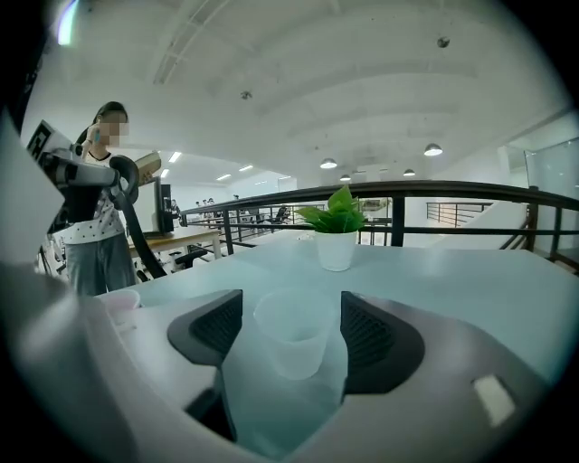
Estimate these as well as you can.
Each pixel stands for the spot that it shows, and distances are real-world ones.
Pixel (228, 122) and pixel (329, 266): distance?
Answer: Approximately 3825 mm.
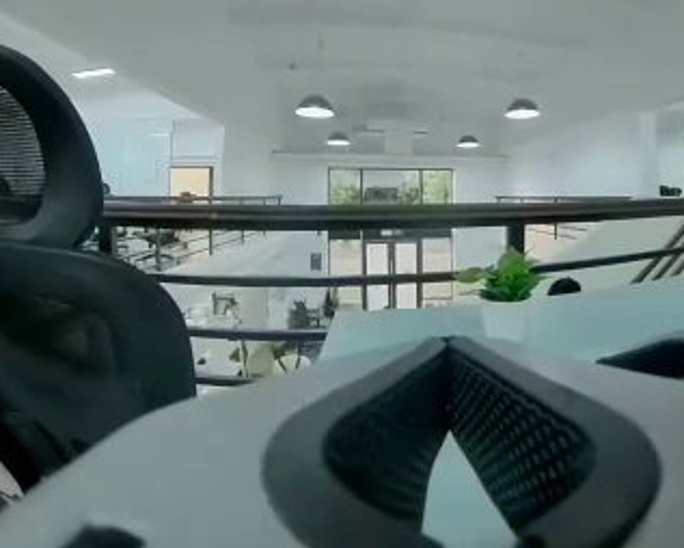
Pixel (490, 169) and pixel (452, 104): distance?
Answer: Approximately 1516 mm.
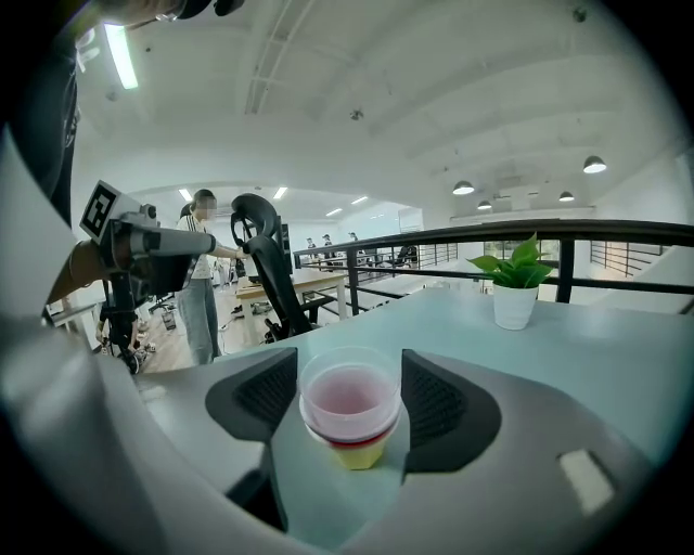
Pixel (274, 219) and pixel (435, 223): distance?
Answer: Approximately 6564 mm.
